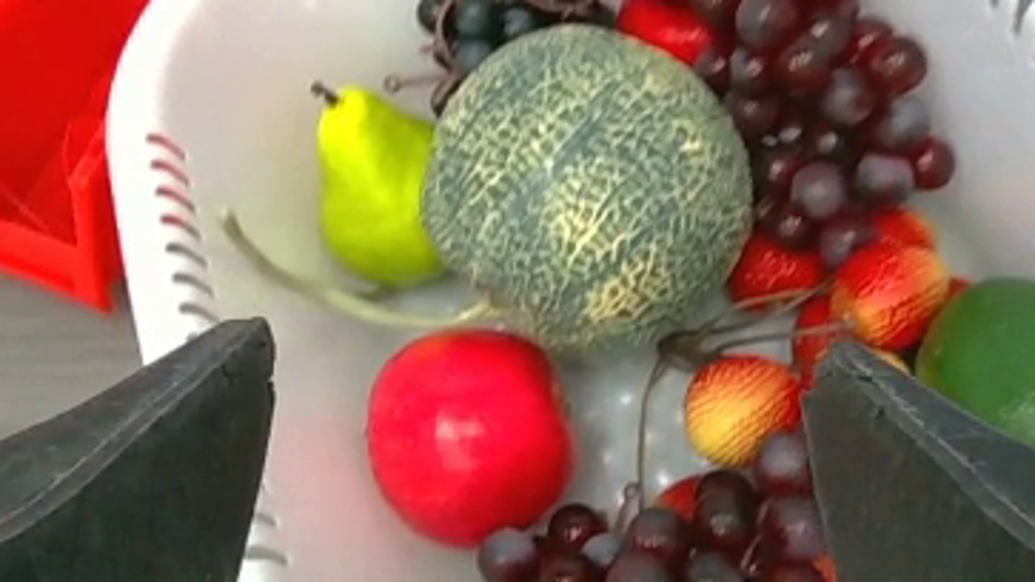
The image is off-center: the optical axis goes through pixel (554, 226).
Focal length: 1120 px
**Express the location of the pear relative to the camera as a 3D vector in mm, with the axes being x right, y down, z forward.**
[-71, -32, 427]

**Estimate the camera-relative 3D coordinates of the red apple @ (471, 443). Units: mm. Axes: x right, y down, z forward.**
[-27, 71, 369]

